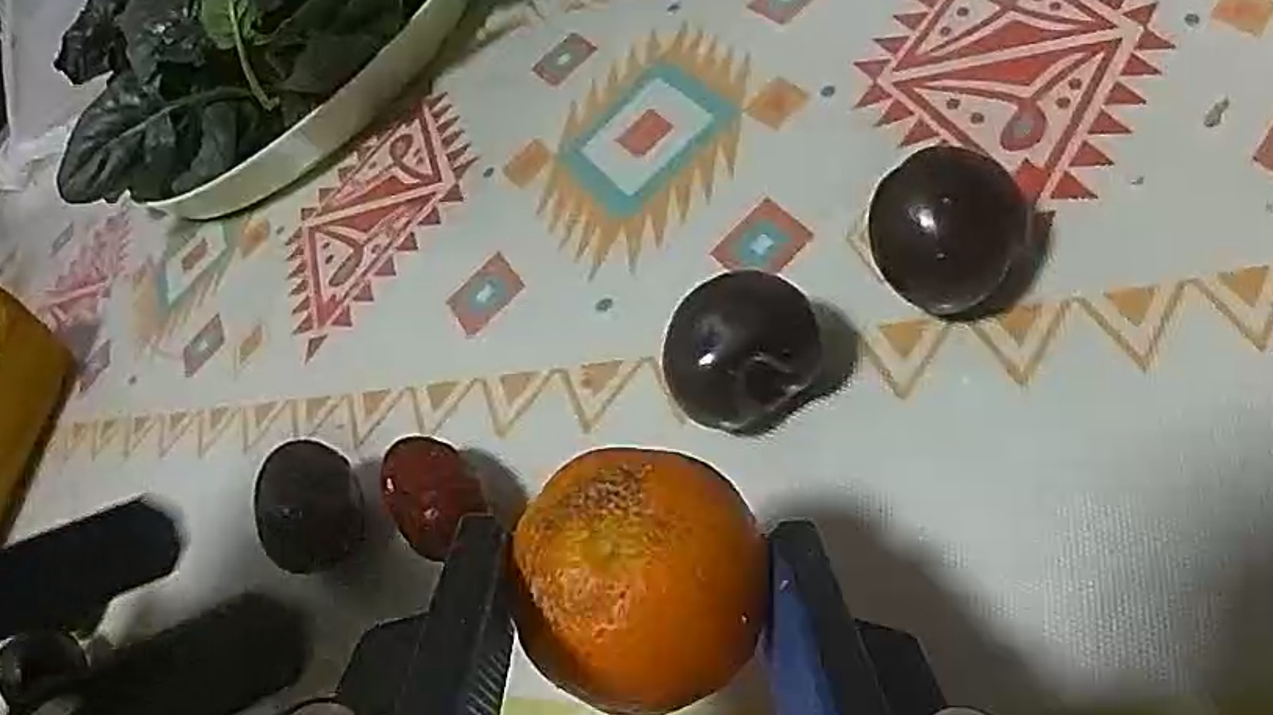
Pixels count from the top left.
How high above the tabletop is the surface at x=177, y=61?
It's 5.4 cm up.
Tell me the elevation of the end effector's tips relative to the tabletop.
The drop is 3.1 cm.
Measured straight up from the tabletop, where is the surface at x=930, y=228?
It's 2.1 cm up.
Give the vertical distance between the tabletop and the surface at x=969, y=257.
It's 1.6 cm up.
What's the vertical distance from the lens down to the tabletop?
It's 14.0 cm up.
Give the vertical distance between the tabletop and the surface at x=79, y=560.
It's 4.4 cm up.
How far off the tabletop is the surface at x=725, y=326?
Its height is 2.2 cm.
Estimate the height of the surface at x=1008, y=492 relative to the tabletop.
Its height is 0.0 cm.
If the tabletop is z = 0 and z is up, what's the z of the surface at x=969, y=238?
It's 1.9 cm up.
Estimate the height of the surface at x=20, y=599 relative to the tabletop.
Its height is 5.1 cm.
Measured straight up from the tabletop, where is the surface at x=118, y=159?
Its height is 4.3 cm.
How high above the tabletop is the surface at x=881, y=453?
Its height is 0.0 cm.
